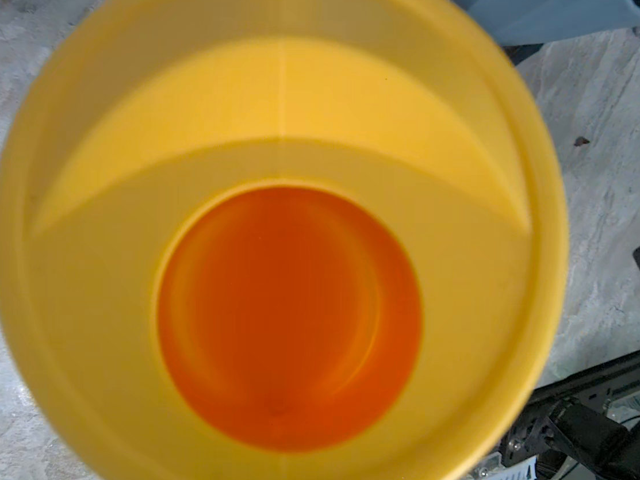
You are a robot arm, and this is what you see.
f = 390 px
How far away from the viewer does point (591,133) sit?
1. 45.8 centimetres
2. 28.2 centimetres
1.
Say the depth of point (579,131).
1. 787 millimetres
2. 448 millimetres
2.
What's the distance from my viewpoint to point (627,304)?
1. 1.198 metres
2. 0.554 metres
2.
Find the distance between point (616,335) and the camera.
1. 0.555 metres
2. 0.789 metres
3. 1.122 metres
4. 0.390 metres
1.
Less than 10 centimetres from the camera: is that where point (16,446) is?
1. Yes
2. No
2.
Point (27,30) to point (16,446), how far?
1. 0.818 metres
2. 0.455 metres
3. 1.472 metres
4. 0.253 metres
4.
